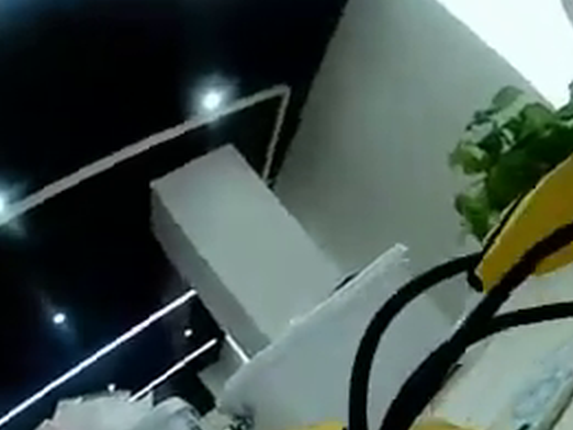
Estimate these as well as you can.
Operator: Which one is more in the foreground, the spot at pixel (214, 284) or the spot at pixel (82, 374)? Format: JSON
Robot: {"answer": "spot at pixel (214, 284)"}
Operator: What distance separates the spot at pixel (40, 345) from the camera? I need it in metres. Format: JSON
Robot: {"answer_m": 4.2}
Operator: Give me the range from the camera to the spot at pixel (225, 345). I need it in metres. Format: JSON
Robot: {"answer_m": 5.6}
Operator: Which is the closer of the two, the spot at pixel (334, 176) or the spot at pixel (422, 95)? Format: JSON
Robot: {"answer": "spot at pixel (422, 95)"}
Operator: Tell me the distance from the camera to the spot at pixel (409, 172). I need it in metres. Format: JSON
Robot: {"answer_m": 3.4}
